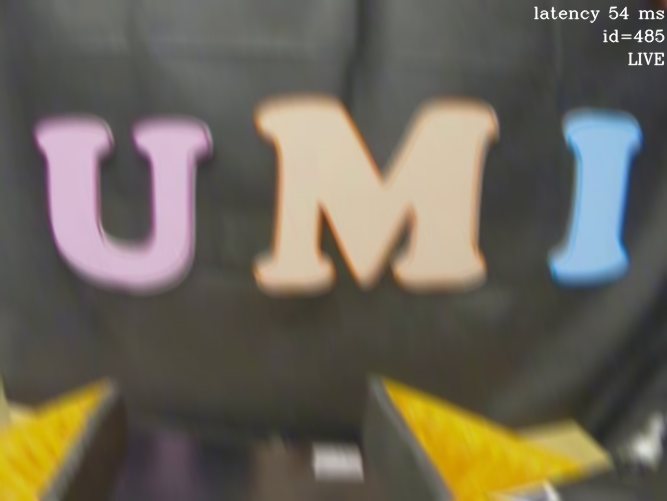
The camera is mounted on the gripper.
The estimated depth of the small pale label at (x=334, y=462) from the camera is 19.0 inches.
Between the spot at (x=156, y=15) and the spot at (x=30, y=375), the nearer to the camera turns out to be the spot at (x=156, y=15).
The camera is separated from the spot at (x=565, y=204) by 28.9 inches.
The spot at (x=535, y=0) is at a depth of 26.0 inches.
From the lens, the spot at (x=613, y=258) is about 29.8 inches away.
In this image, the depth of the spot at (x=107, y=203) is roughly 28.5 inches.
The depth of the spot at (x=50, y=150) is 27.5 inches.
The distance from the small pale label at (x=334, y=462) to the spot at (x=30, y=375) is 25.7 inches.
